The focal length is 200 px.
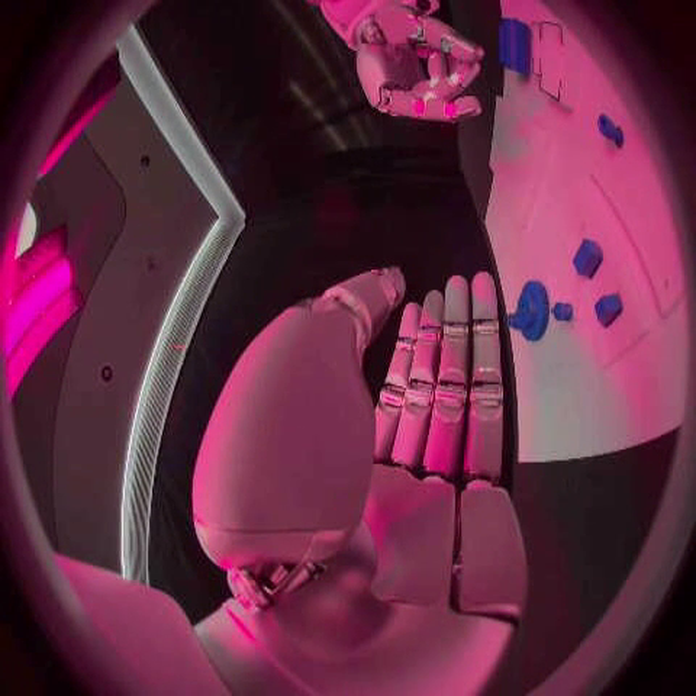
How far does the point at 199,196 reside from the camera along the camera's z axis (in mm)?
1191

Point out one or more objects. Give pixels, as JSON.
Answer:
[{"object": "knob", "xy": [532, 311]}, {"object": "board", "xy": [580, 393]}]

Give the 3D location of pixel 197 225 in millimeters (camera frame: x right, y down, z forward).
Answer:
(-1283, -835, 1243)

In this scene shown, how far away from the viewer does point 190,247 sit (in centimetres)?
122.8

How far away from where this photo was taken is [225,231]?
1450 mm

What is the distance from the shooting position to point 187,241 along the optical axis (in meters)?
1.20

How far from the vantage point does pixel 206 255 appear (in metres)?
1.34

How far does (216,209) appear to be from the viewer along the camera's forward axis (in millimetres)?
1348

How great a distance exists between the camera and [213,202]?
1.31m

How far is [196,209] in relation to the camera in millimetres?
1199

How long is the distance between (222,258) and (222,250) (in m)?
0.07

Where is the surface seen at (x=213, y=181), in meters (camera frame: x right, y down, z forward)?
(-1.220, -1.202, 1.271)
